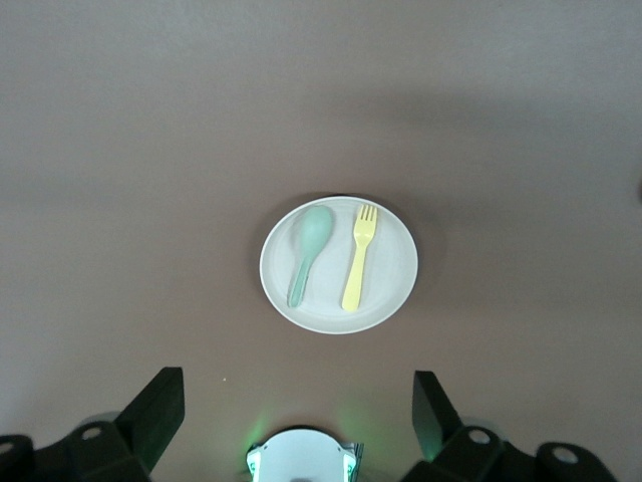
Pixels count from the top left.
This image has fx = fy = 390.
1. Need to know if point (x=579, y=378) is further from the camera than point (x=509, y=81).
Yes
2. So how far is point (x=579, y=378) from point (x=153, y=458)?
Roughly 68.8 cm
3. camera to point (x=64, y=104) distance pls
Roughly 41.7 cm
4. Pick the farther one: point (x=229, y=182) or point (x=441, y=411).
Point (x=229, y=182)
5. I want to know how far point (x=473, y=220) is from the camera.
Roughly 49.1 cm
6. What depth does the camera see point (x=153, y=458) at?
Roughly 12.4 cm
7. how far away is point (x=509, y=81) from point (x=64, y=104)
Roughly 48.2 cm
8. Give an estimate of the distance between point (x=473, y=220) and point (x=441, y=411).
Roughly 41.1 cm
